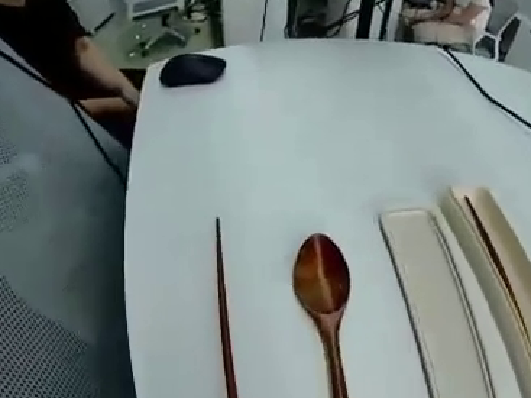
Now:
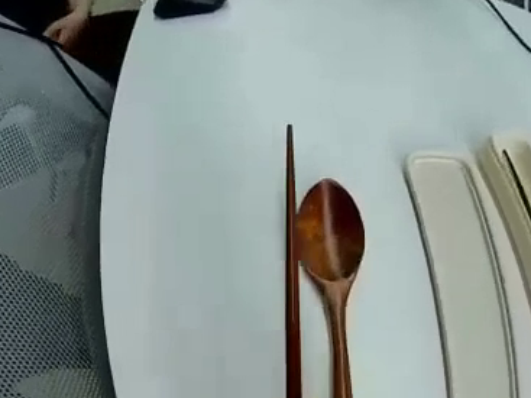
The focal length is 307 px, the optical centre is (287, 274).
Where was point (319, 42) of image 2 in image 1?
[305, 113]
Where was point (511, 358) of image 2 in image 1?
[485, 368]
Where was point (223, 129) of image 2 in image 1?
[229, 192]
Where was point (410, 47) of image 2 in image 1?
[382, 112]
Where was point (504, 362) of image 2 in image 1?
[478, 372]
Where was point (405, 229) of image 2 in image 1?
[383, 270]
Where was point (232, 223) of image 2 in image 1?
[241, 270]
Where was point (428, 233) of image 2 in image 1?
[402, 272]
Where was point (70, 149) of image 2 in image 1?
[88, 202]
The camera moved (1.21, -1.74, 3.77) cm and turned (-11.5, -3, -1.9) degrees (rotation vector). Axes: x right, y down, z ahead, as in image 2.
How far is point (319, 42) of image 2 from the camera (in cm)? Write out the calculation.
Match in image 1: (305, 113)
Lens distortion: too large to triangulate
Depth ≈ 23.3 cm
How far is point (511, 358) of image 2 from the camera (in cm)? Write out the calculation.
Match in image 1: (485, 368)
Lens distortion: too large to triangulate
Depth ≈ 15.8 cm
